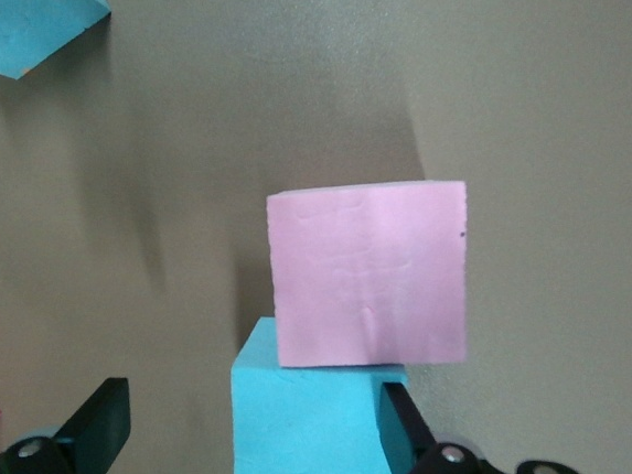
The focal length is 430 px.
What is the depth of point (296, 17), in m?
0.186
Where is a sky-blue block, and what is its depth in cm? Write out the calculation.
Pixel: (304, 422)
Endpoints: (233, 410), (377, 410)
Span in pixels = 377 − 233 = 144 px
Physical span ≈ 5.1 cm
Depth = focal length × physical span / span in pixels = 430 × 5.1 / 144 = 15.2 cm
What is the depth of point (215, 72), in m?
0.194
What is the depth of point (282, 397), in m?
0.149
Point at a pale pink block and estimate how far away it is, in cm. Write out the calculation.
Pixel: (368, 257)
Endpoints: (272, 276), (463, 271)
Span in pixels = √((463 − 272)² + (276 − 271)²) = 191 px
Physical span ≈ 6.1 cm
Depth = focal length × physical span / span in pixels = 430 × 6.1 / 191 = 13.7 cm
